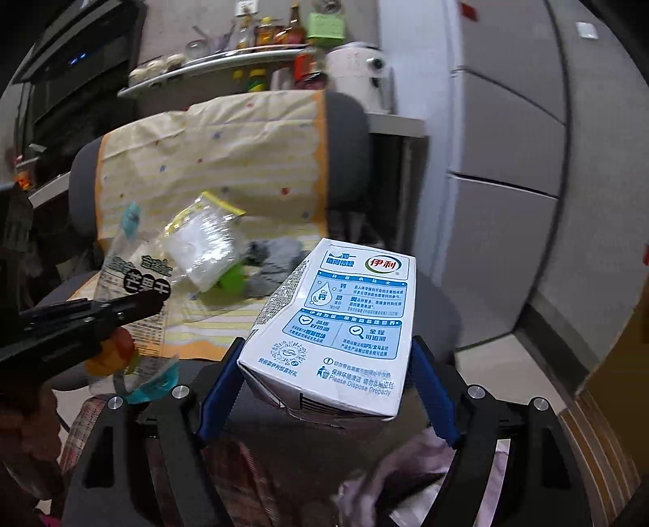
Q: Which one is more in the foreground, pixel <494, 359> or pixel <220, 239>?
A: pixel <220, 239>
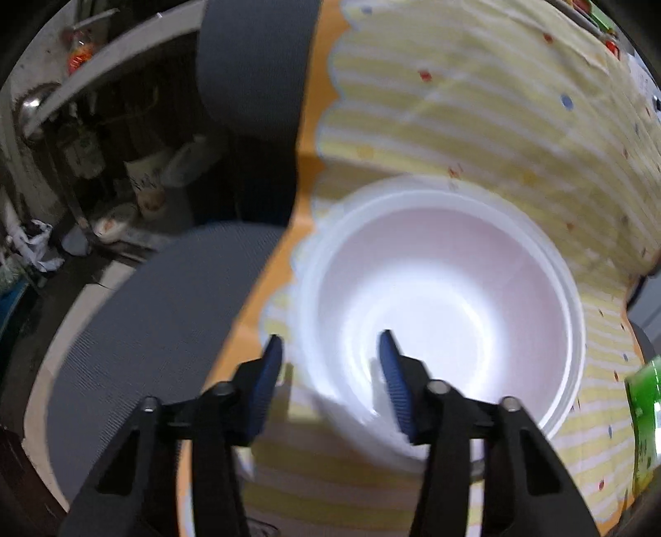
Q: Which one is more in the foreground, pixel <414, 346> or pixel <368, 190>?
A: pixel <414, 346>
